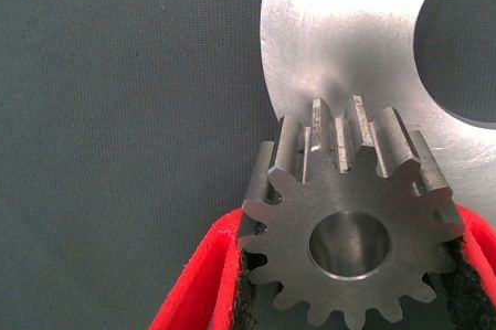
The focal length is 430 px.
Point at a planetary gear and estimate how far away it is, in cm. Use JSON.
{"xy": [334, 174], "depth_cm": 7.5}
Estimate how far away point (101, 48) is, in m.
0.137
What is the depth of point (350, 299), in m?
0.083
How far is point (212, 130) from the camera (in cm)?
14.0
